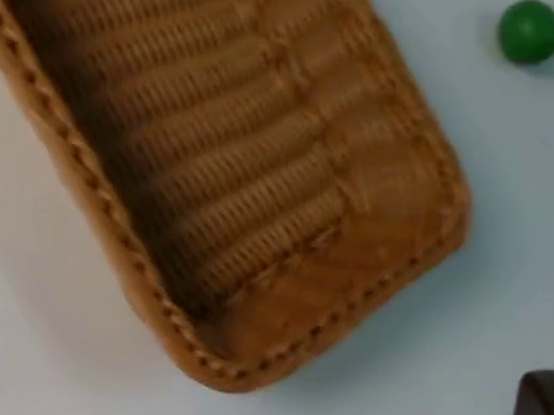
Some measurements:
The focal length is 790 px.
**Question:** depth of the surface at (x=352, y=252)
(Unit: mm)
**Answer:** 407 mm

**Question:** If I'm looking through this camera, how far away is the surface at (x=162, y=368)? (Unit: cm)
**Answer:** 36.7 cm

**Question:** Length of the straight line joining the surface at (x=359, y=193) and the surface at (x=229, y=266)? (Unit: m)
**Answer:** 0.091 m

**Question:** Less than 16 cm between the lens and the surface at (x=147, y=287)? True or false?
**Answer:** False

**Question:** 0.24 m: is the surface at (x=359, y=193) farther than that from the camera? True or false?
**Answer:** True

